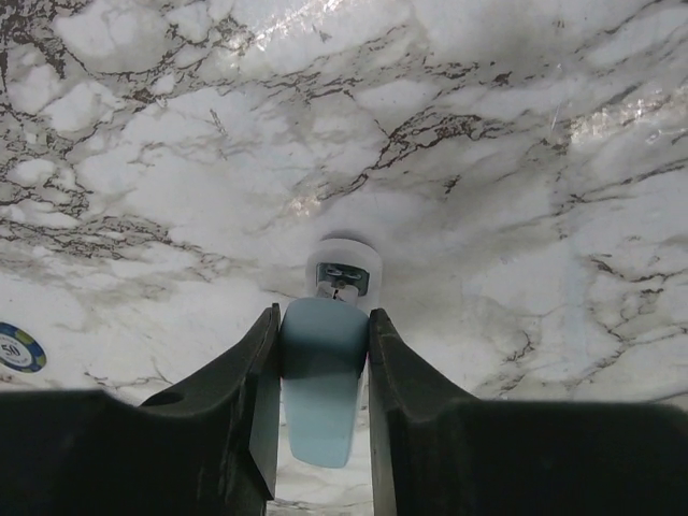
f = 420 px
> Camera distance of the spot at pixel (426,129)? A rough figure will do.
The camera is separated from the spot at pixel (426,129) by 14 cm.
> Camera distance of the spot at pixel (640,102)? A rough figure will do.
The camera is separated from the spot at pixel (640,102) by 12 cm.
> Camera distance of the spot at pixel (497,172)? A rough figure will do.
The camera is separated from the spot at pixel (497,172) by 14 cm.
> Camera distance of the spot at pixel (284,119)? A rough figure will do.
The camera is separated from the spot at pixel (284,119) by 14 cm.
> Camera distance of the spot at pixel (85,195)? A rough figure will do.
The camera is separated from the spot at pixel (85,195) by 18 cm.
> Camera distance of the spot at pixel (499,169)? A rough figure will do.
The camera is separated from the spot at pixel (499,169) by 14 cm.
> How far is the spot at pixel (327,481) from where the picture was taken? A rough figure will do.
The spot at pixel (327,481) lies at roughly 27 cm from the camera.
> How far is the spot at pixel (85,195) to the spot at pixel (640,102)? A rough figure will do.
Between the spot at pixel (85,195) and the spot at pixel (640,102), the distance is 20 cm.
